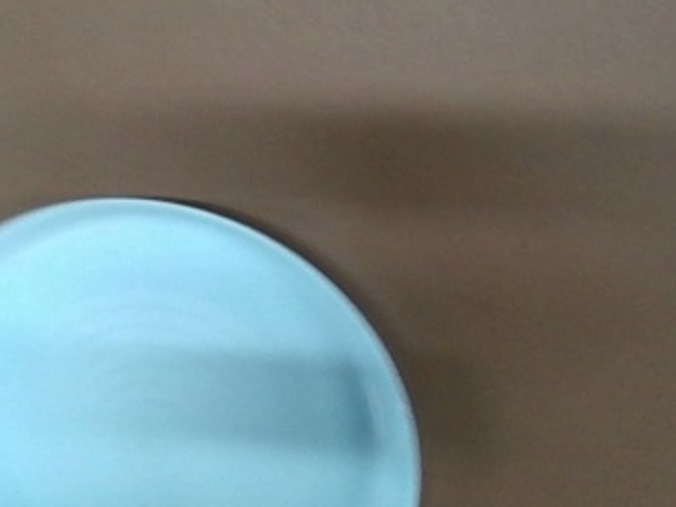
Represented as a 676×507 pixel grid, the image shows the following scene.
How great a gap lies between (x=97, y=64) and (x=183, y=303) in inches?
3.22

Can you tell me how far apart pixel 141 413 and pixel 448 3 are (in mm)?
167

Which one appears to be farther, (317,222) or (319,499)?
(319,499)

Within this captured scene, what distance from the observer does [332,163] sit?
26.5 cm

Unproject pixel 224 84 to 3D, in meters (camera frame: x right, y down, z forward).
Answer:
(-0.035, -0.052, 0.260)

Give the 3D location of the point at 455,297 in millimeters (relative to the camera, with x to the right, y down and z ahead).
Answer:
(37, 14, 274)

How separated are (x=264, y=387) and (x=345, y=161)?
0.263 ft

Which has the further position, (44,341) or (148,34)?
(44,341)

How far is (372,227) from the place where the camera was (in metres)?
0.270

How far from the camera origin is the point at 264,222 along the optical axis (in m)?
0.272

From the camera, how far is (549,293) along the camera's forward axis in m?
0.272

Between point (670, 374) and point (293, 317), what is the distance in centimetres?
12.0

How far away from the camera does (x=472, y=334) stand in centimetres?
27.7

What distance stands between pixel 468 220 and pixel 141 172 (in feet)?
0.343

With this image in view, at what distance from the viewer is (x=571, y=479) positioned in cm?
28.8

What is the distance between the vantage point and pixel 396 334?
0.279 meters

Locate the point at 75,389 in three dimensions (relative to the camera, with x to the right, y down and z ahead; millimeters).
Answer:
(-91, 47, 288)

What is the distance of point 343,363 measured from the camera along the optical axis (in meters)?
0.279

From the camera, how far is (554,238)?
0.267 m

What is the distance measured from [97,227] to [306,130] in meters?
0.075

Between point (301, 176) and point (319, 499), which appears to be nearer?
point (301, 176)
